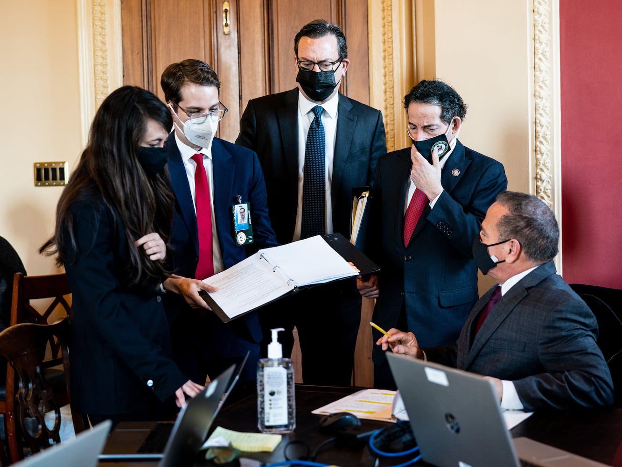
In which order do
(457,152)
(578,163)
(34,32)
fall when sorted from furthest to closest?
(34,32) > (578,163) > (457,152)

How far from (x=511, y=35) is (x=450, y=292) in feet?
4.32

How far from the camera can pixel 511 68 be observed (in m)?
2.88

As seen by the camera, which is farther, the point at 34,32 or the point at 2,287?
the point at 34,32

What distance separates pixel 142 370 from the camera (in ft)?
5.20

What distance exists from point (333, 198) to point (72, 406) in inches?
48.6

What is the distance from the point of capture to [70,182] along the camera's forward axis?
65.1 inches

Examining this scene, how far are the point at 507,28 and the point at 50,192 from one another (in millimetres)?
2573

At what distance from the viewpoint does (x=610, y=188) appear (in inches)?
110

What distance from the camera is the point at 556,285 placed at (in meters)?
1.57

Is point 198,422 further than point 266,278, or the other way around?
point 266,278

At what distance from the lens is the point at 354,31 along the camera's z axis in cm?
336

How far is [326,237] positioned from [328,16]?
5.50ft

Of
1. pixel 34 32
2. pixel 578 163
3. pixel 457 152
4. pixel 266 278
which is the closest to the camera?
pixel 266 278

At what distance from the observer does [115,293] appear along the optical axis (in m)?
1.63

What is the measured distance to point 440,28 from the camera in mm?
3009

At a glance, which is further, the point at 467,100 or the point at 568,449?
the point at 467,100

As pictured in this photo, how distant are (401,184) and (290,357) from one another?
2.96ft

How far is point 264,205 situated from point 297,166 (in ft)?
0.96

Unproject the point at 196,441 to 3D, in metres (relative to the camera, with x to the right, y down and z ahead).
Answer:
(-0.19, 0.34, 1.09)

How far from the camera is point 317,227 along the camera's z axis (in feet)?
8.19

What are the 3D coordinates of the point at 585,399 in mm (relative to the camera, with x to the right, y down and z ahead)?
(591, 358, 1400)

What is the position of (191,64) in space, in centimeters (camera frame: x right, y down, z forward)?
(-40, -57, 220)
